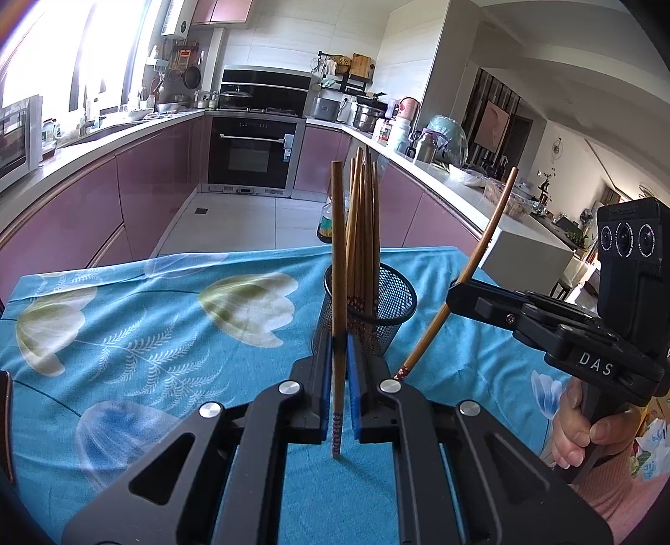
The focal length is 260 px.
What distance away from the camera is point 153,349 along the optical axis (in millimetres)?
214

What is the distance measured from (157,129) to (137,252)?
0.643 metres

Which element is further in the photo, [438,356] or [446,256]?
[446,256]

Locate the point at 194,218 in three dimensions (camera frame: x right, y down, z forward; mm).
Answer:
(-1103, -406, 1752)

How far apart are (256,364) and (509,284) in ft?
2.679

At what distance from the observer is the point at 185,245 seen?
1.475m

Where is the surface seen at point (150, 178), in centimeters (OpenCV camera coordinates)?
(-99.0, -48.9, 103.7)

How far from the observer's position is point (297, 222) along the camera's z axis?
2.064 meters

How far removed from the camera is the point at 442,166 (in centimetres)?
117.1

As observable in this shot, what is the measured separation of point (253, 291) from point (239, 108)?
2212 mm

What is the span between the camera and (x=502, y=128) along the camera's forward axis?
287.6 centimetres

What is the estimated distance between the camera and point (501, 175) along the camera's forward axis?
224.7 cm

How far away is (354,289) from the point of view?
0.837 ft

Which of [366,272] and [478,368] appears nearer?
[366,272]

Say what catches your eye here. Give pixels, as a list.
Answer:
- black mesh cup (390,310)

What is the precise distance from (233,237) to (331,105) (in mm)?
1459

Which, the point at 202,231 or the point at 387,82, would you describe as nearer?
the point at 202,231

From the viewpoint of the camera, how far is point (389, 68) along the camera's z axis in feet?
6.053
